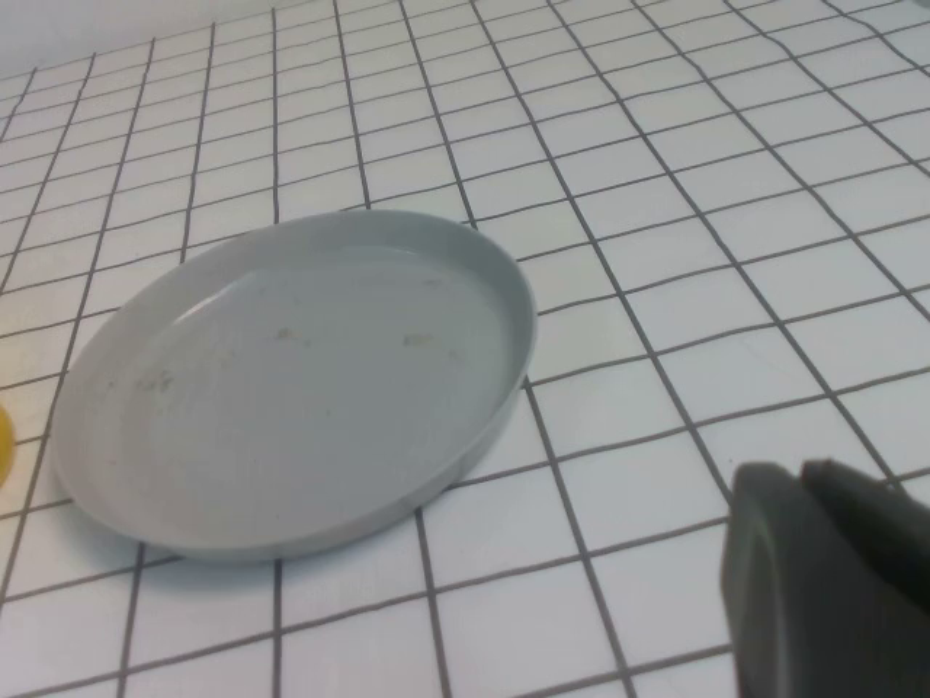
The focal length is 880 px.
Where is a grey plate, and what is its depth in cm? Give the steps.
Pixel: (298, 386)
Edge pixels: (63, 479), (530, 298)
Apparent size = √((530 − 63)² + (479 − 298)²) = 501 px
Real size ≈ 18.7 cm
Distance = focal length × real size / apparent size = 880 × 18.7 / 501 = 32.8 cm
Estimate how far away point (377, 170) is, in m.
0.480
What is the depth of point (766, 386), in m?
0.313
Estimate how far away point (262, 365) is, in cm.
36.9
